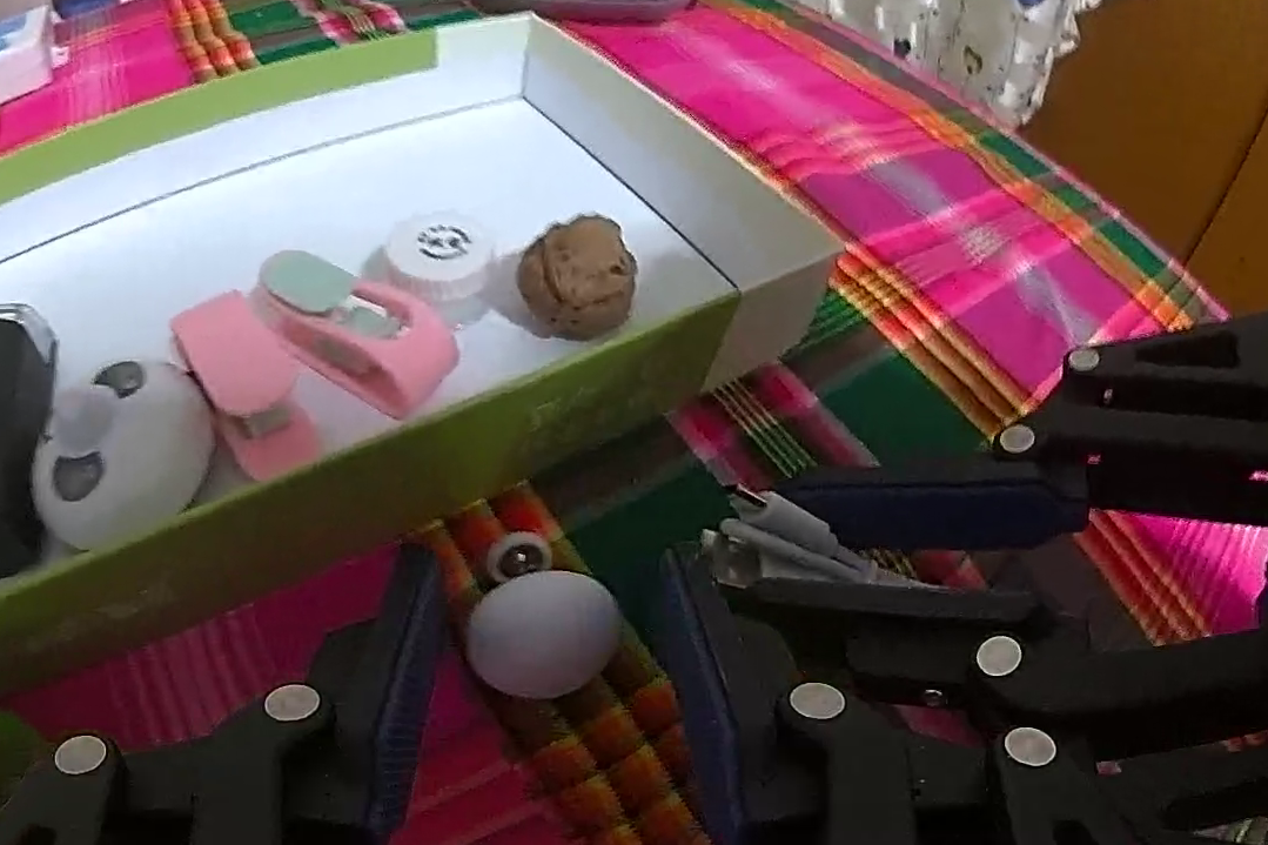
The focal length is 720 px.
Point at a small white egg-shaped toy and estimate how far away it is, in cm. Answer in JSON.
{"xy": [543, 630], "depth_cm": 11.3}
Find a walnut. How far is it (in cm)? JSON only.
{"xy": [578, 277], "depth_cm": 16.4}
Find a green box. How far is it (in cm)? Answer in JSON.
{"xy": [270, 534], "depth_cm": 11.4}
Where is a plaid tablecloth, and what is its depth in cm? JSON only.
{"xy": [964, 240], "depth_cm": 23.5}
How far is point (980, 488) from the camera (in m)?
0.110
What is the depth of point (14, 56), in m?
0.256
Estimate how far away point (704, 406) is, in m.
0.171
